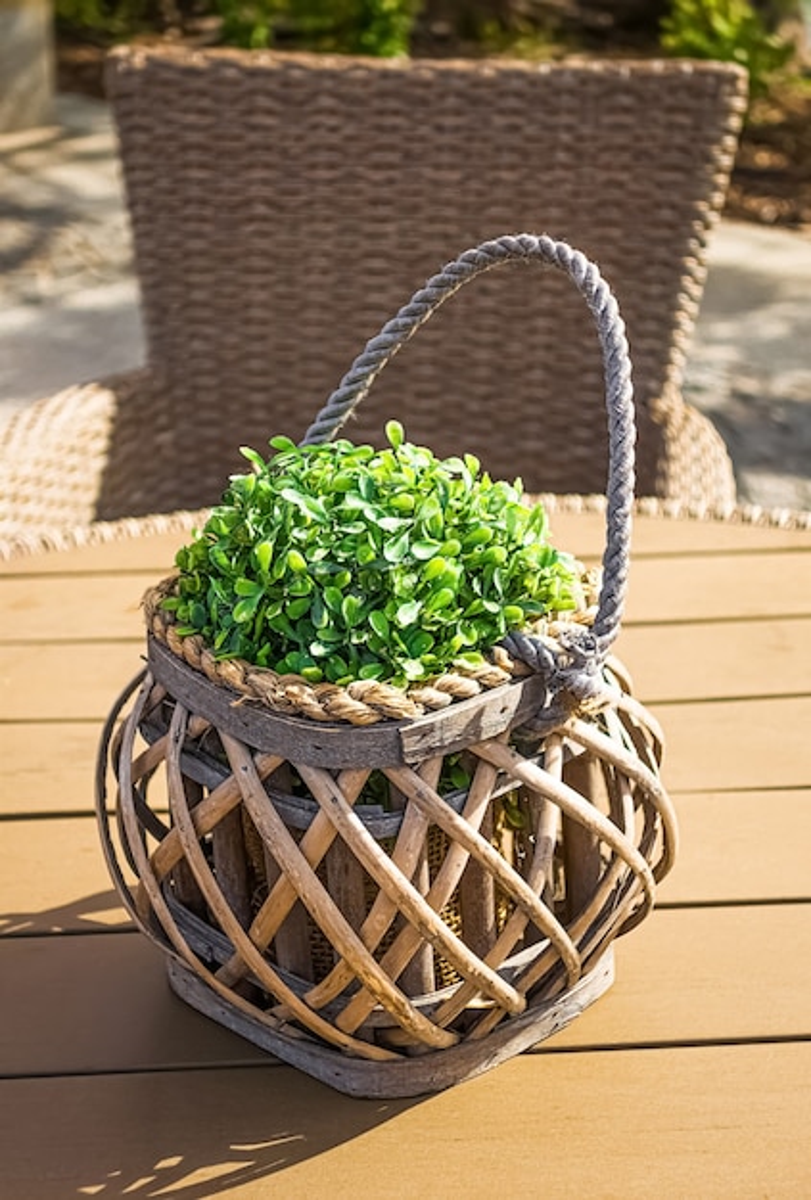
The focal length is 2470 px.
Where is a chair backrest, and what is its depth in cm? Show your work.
Position in the image: (384, 217)
Edge pixels: (137, 257), (706, 234)
Size in the image = sqrt((706 - 137)^2 + (257 - 234)^2) = 569 px
Actual size ≈ 46.3 cm
Depth = focal length * actual size / size in the image = 2470 * 46.3 / 569 = 201.0 cm
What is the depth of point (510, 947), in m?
1.09
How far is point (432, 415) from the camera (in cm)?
209.6
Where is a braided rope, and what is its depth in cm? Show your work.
Position in the image: (622, 434)
Edge pixels: (468, 250), (599, 698)
Size in the image = sqrt((599 - 468)^2 + (698 - 250)^2) = 467 px
Actual size ≈ 20.9 cm
Depth = focal length * actual size / size in the image = 2470 * 20.9 / 467 = 110.5 cm
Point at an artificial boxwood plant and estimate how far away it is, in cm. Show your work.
Position in the image: (367, 564)
Edge pixels: (179, 568), (574, 560)
Size in the image = sqrt((574 - 179)^2 + (568 - 560)^2) = 395 px
Actual size ≈ 17.3 cm
Depth = focal length * actual size / size in the image = 2470 * 17.3 / 395 = 108.2 cm
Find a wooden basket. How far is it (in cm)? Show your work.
Position in the image: (420, 869)
Edge pixels: (277, 1053), (622, 328)
Size in the image = sqrt((622 - 277)^2 + (1053 - 328)^2) = 803 px
Actual size ≈ 35.8 cm
Depth = focal length * actual size / size in the image = 2470 * 35.8 / 803 = 110.1 cm
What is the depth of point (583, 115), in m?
1.96
